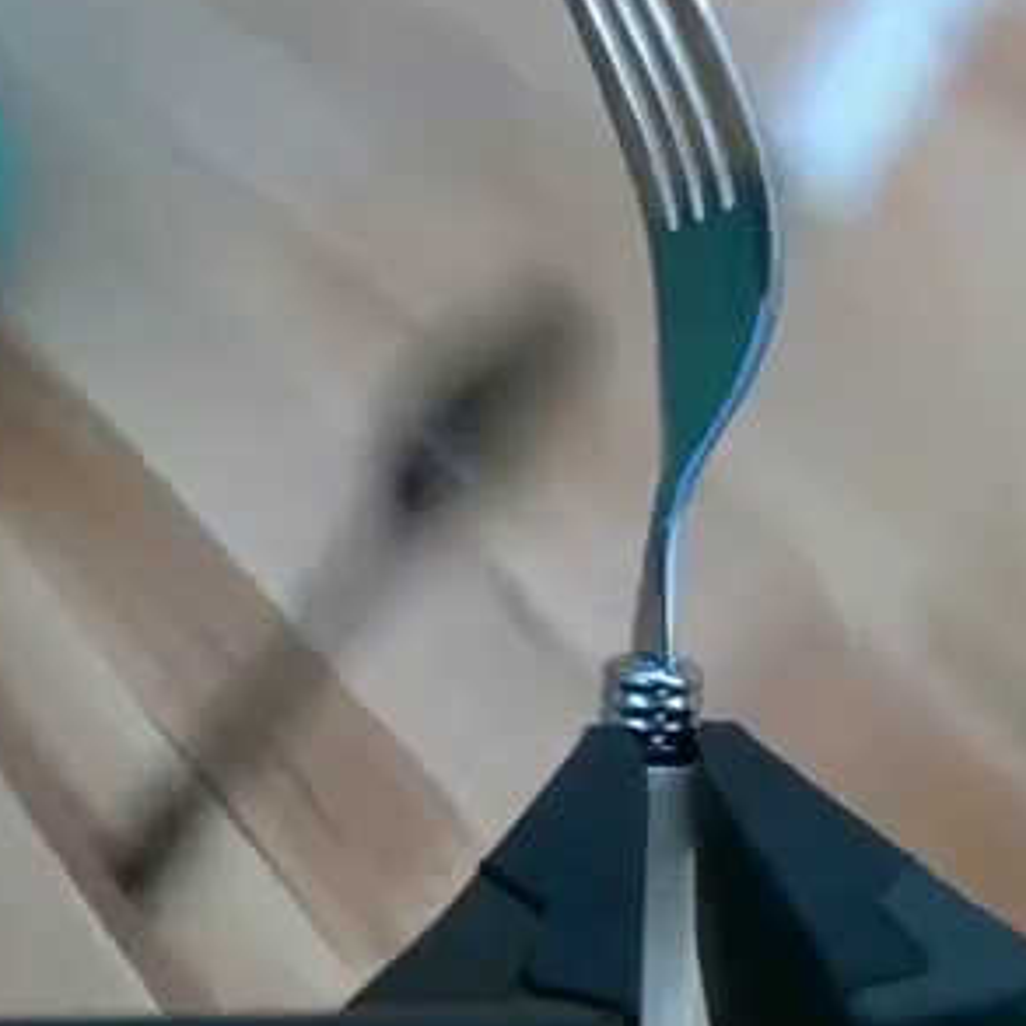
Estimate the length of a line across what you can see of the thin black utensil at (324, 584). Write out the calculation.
Physical size ≈ 15.7 cm
Edge pixels: (138, 804), (569, 297)
Size in the image = √((569 - 138)² + (804 - 297)²) = 665 px
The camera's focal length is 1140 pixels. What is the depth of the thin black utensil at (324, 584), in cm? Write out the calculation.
Distance = focal length × physical size / size in the image = 1140 × 15.7 / 665 = 26.9 cm
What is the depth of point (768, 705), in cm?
21.7
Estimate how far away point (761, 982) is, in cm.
7.4
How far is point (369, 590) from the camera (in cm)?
25.7
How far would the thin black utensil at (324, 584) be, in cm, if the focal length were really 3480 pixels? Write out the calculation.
Distance = focal length × physical size / size in the image = 3480 × 15.7 / 665 = 82.2 cm
